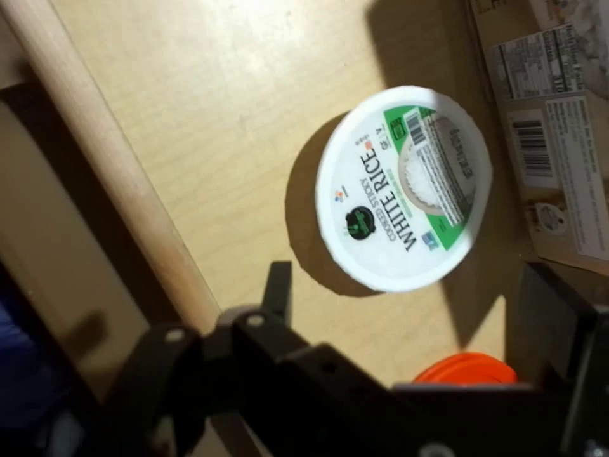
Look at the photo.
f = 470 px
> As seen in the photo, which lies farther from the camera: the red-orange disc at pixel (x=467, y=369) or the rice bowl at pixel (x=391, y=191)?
the red-orange disc
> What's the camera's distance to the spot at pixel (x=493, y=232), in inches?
14.8 inches
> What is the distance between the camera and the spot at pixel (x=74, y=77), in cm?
25.8 centimetres
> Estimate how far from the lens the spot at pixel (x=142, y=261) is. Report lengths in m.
0.372 metres
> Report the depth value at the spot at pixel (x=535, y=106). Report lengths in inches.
12.0 inches
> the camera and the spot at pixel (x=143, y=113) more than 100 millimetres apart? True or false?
true
